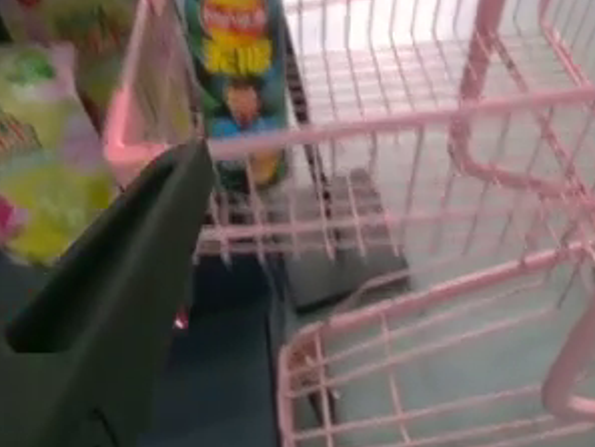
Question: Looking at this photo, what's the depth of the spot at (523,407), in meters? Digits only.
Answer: 0.993

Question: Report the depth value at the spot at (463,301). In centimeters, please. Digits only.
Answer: 110.0

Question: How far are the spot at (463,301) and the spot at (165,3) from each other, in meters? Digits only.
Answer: 0.723

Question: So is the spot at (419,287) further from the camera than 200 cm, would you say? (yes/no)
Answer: No.

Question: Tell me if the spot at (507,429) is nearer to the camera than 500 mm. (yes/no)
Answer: No.

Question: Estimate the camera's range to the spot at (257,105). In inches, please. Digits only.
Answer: 18.9

